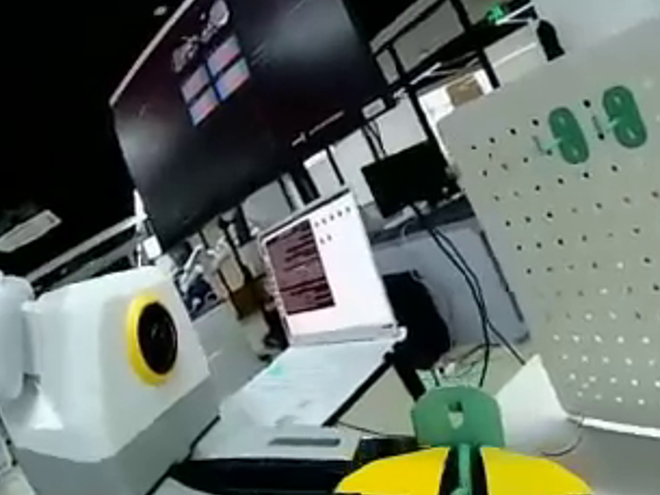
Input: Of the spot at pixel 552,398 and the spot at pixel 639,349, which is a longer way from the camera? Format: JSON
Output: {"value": "spot at pixel 552,398"}
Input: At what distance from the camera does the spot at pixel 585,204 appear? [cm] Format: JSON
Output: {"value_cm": 31.5}
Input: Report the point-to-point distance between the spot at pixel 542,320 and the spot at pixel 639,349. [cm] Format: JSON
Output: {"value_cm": 11.0}
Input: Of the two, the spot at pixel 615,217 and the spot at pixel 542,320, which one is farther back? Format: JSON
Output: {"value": "spot at pixel 542,320"}
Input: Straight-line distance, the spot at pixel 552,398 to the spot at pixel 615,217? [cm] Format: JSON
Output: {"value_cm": 32.1}
